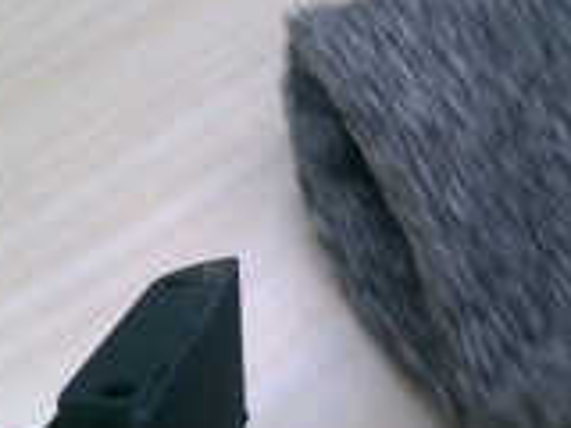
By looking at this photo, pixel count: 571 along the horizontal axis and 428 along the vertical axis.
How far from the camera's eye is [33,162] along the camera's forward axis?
8.84 inches

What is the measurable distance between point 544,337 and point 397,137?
0.051 m

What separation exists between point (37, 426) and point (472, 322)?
0.098 m

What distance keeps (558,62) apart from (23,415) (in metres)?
0.145

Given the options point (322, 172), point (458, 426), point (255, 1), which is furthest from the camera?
point (255, 1)

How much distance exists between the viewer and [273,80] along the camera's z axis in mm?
238

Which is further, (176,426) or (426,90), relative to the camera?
(426,90)

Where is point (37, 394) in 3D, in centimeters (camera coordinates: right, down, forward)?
(-5.5, 4.1, 17.9)

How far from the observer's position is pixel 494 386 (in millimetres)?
150

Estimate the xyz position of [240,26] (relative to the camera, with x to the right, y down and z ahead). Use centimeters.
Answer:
(-1.3, -5.9, 25.4)

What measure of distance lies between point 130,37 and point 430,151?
0.129m

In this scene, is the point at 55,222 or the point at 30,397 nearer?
the point at 30,397

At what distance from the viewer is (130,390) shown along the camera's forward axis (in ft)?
0.231

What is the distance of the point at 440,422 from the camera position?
6.49 inches

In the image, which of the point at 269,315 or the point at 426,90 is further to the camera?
the point at 269,315

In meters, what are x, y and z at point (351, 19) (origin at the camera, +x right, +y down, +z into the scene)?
(0.015, -0.042, 0.172)

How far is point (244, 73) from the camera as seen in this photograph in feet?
0.789

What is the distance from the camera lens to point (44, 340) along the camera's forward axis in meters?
0.188

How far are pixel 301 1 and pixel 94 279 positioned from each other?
0.388 feet

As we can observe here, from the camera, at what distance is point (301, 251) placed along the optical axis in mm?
198

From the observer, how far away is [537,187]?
0.164 m

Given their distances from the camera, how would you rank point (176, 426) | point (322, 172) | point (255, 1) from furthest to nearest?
point (255, 1) → point (322, 172) → point (176, 426)
